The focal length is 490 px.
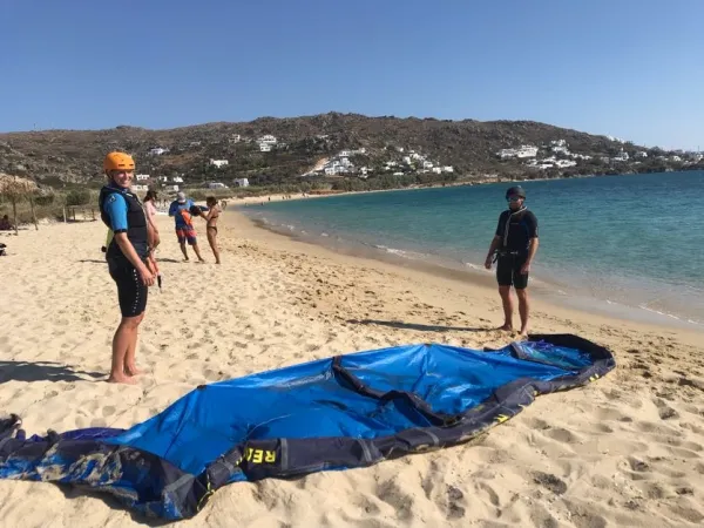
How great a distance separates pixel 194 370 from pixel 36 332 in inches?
96.0

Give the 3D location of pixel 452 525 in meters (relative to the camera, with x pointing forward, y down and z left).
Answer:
(2.42, 1.28, -0.49)

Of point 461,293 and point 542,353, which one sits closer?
point 542,353

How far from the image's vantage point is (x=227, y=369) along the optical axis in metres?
4.54

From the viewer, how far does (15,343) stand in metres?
5.25

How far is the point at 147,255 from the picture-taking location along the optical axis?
4.05 meters

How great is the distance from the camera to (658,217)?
77.6 feet

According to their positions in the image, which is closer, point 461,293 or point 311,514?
point 311,514

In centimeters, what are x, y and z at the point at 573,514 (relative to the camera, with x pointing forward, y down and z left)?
(245, 125, -110)

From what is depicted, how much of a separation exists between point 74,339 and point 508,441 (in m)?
4.64

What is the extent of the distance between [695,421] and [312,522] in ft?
8.90

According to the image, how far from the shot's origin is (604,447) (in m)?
3.05

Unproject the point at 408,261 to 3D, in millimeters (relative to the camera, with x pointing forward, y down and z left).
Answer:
(13992, -83, -1617)

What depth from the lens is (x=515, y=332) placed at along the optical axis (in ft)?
19.7

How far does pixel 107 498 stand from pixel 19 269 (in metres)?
9.31

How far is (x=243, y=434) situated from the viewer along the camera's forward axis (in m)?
3.03

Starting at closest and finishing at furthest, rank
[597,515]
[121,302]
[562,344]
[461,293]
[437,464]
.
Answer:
[597,515]
[437,464]
[121,302]
[562,344]
[461,293]

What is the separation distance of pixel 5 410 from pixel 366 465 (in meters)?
2.81

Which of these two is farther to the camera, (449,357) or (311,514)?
(449,357)

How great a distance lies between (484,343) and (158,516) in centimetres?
397

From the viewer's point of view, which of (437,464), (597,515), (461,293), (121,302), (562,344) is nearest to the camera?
(597,515)

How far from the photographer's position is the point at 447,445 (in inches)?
121

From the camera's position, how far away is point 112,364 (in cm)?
424
